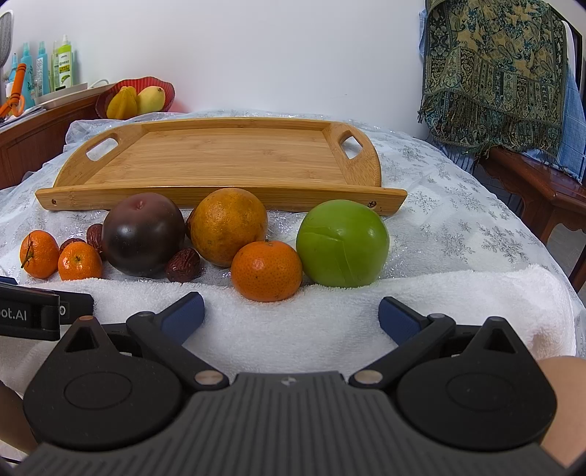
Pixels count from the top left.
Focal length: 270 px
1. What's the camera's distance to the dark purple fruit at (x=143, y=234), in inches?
6.2 inches
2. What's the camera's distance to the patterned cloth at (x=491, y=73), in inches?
20.3 inches
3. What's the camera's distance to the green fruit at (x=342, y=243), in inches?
5.8 inches
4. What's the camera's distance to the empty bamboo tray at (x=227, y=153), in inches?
12.6 inches
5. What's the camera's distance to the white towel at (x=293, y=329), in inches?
5.4 inches
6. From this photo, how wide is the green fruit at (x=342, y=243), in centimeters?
5.6 centimeters
